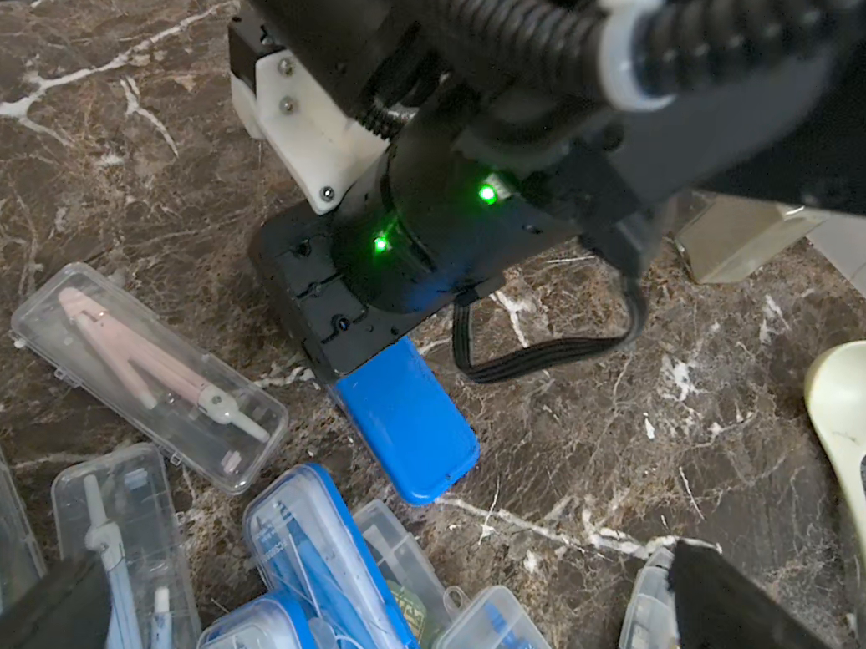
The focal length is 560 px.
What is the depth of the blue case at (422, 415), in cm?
28.3
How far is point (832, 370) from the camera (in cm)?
35.5
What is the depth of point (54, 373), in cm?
27.6
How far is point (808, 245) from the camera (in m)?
0.459
